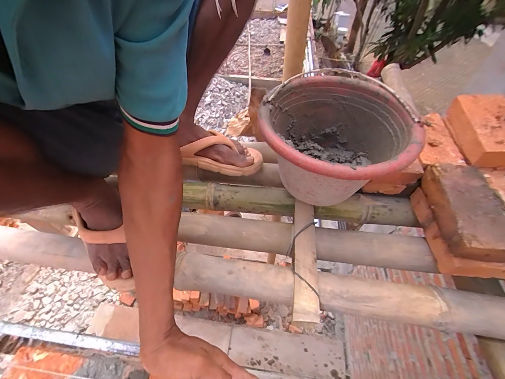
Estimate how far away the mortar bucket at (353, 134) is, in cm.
40.3
